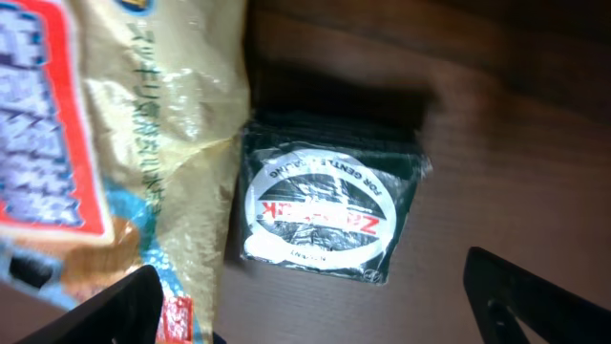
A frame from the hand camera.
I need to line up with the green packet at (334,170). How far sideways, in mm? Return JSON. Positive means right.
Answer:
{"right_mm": 11}
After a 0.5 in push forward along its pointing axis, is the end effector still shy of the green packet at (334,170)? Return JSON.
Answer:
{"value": true}
